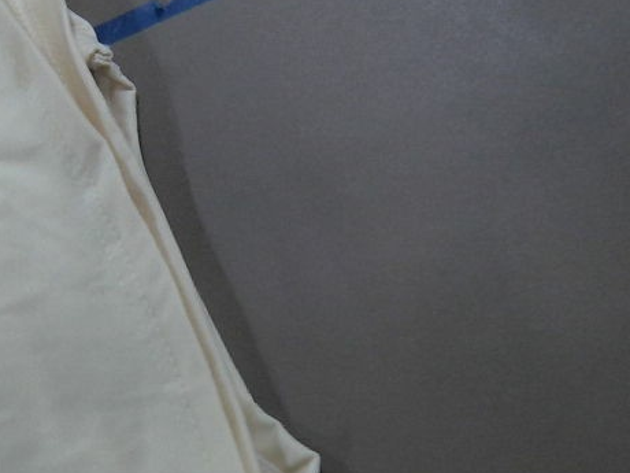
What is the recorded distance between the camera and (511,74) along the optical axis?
0.215m

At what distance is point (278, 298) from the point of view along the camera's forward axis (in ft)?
0.703

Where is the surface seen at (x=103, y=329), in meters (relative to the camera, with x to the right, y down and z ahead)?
(-0.074, 0.033, 0.219)

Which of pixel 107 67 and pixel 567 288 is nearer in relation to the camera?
pixel 567 288

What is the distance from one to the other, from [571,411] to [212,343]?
11.3 cm

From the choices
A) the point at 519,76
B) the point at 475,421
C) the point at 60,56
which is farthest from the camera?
the point at 60,56

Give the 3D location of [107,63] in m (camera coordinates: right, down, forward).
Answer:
(-0.076, -0.063, 0.235)

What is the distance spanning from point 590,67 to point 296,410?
147mm

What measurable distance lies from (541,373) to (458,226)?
2.06 inches

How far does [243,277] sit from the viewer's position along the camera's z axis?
0.717 ft

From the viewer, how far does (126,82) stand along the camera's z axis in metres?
0.239

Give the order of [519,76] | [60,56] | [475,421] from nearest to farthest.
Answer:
[475,421] → [519,76] → [60,56]

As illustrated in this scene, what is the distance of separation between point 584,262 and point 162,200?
0.144m

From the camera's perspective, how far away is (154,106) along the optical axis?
0.240m

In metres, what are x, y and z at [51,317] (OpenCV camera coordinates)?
(-0.095, 0.029, 0.225)

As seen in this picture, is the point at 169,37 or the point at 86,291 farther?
the point at 169,37

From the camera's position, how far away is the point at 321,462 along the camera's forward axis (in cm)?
19.9

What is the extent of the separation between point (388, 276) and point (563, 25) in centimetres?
10.2

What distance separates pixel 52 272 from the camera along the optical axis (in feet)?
0.750

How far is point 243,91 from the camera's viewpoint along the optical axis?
0.769 feet

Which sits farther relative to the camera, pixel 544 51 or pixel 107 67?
pixel 107 67

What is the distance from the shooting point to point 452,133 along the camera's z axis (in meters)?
0.215

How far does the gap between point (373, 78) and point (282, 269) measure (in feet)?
0.242
